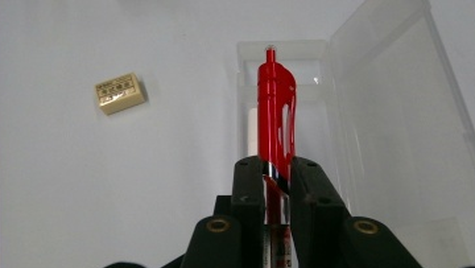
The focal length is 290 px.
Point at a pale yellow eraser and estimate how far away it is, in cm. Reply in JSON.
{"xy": [119, 94], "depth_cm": 21.5}
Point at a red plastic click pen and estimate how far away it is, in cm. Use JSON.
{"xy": [276, 81], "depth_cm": 9.6}
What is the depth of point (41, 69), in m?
0.242
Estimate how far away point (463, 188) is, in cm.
14.5
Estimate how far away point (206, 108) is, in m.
0.223
